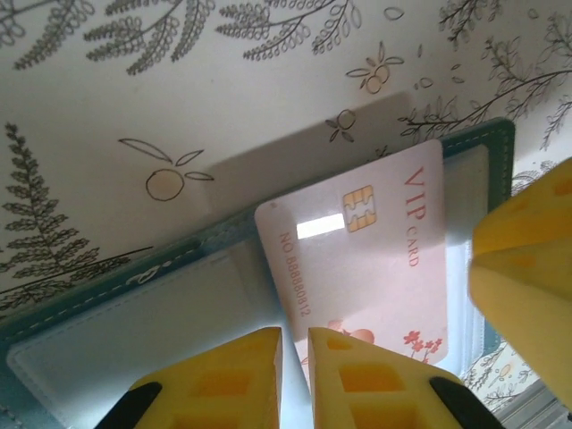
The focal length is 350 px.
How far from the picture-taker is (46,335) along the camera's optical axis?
0.257ft

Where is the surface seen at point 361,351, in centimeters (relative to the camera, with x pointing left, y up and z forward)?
(-1.5, -2.9, 7.4)

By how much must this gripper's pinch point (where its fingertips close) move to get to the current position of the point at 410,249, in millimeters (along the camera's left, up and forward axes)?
(-34, 24, 8)

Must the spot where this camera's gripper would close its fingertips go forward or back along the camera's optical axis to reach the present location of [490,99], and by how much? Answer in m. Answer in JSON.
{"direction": "forward", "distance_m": 0.029}

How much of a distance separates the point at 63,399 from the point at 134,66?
0.080 m

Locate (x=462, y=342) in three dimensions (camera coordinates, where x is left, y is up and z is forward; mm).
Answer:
(-67, -50, 134)

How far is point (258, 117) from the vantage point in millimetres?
87

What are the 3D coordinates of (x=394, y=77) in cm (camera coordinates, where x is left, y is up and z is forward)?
(-3.1, 4.0, 10.1)

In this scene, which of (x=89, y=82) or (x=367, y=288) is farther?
(x=367, y=288)

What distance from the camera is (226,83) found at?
8.1cm

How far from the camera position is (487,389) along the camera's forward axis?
0.207 metres

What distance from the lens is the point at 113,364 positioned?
0.286 ft

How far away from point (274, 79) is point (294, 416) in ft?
0.354

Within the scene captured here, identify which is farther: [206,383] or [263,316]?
[263,316]

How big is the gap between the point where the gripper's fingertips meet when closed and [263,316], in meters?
0.013

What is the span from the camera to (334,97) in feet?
0.311

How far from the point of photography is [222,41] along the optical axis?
0.077m

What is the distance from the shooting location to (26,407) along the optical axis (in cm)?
8.0

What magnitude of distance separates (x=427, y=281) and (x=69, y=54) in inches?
4.31

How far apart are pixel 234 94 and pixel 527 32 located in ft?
0.355

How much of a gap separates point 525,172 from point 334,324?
111 millimetres

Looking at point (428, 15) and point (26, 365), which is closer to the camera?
point (26, 365)

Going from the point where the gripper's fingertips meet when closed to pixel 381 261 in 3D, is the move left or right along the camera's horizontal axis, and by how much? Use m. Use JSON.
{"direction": "right", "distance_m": 0.024}

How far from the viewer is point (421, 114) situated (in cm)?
11.1

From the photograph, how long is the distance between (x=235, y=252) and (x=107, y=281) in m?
0.031
